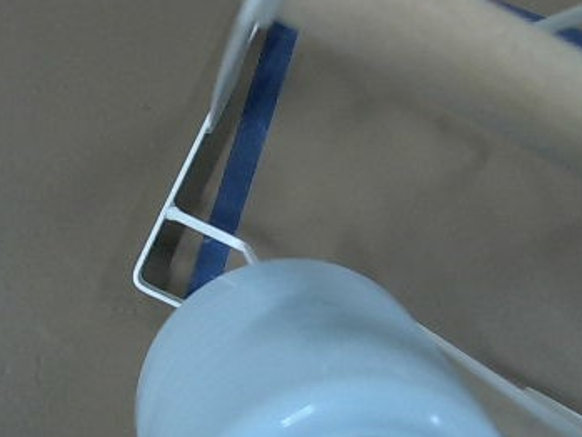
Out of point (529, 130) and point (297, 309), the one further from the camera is point (297, 309).
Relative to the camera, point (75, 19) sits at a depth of 25.8 cm.
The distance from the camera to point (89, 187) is 26.0 cm.
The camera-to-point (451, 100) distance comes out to 9.9 cm.
